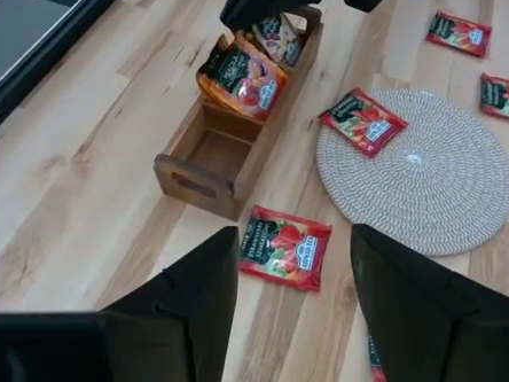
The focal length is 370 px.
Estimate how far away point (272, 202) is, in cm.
35.8
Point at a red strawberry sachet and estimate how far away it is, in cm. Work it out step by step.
Location: (286, 239)
Edge pixels: (276, 282), (294, 215)
Size in pixels = √((294 − 276)² + (282 − 215)²) = 69 px
Physical size ≈ 6.4 cm
Distance from the camera = focal length × physical size ÷ size in pixels = 370 × 6.4 ÷ 69 = 34.3 cm
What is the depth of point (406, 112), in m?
0.409
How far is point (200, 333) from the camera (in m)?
0.066
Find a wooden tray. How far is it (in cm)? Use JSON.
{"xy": [221, 134], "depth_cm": 38.3}
